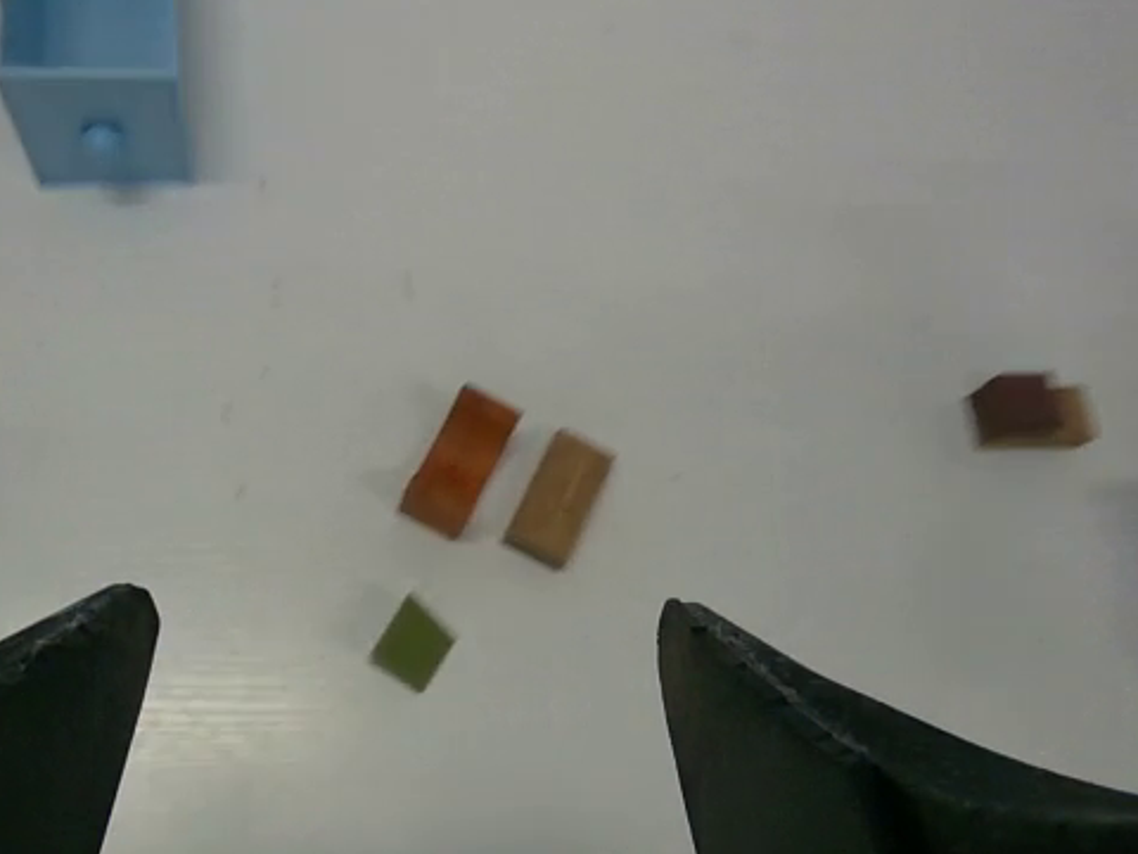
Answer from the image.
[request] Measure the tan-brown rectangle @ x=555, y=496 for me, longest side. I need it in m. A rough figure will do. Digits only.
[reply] 0.06
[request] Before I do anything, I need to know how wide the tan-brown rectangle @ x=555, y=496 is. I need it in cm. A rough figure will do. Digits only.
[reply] 3
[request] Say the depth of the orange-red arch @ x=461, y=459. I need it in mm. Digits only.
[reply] 422
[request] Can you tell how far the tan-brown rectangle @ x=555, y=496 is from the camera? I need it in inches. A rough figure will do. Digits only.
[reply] 17
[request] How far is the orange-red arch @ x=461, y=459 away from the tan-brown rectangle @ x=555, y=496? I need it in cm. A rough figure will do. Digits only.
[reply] 5
